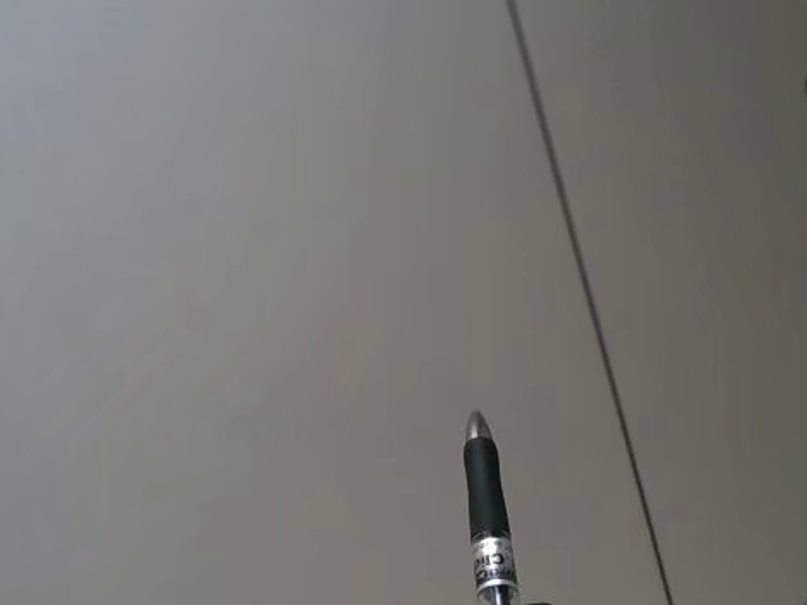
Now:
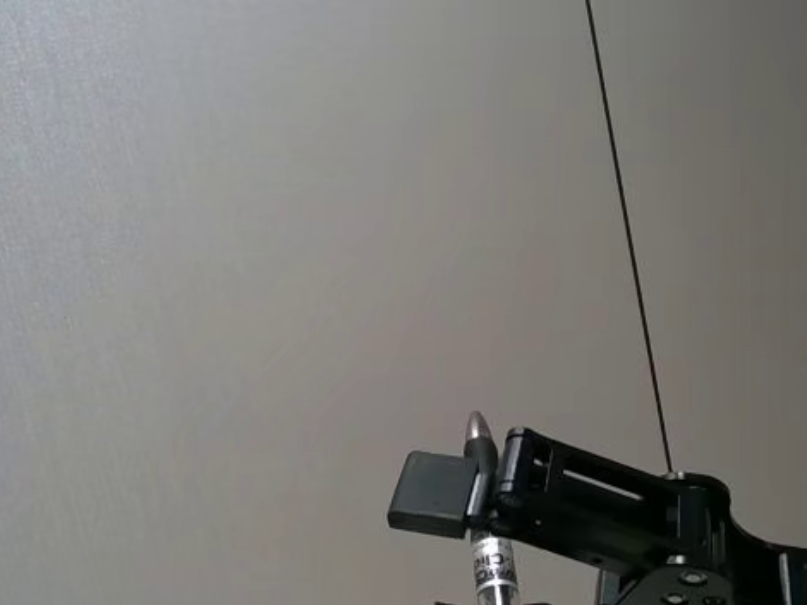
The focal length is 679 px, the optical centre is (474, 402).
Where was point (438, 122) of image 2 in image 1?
[355, 99]
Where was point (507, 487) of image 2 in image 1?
moved
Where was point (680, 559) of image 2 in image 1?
moved
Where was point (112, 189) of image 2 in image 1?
[4, 196]
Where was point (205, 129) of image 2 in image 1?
[101, 124]
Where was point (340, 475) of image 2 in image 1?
[285, 473]
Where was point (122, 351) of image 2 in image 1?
[35, 366]
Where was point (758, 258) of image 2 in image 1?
[699, 215]
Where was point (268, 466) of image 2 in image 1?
[207, 472]
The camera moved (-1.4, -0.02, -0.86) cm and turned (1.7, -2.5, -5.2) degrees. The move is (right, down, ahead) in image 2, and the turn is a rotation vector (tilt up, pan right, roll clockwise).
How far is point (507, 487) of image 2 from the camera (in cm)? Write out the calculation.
Match in image 1: it moved, so can't triangulate
Depth ~ 13.9 cm
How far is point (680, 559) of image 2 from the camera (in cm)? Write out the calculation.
Match in image 1: it moved, so can't triangulate
Depth ~ 14.1 cm
